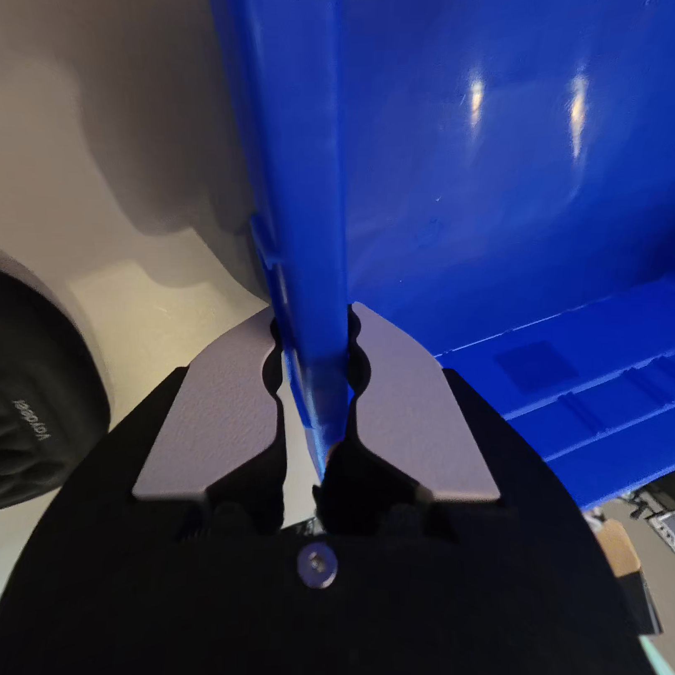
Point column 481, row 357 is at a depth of 21.5 cm.
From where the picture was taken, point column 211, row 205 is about 10.7 cm away.
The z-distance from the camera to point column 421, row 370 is 9.6 cm.
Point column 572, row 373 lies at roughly 20.8 cm from the camera.
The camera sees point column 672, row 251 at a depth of 23.0 cm.
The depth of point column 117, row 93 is 7.9 cm.
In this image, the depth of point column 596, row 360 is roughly 21.3 cm.
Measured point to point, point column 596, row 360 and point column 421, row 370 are 17.7 cm apart.
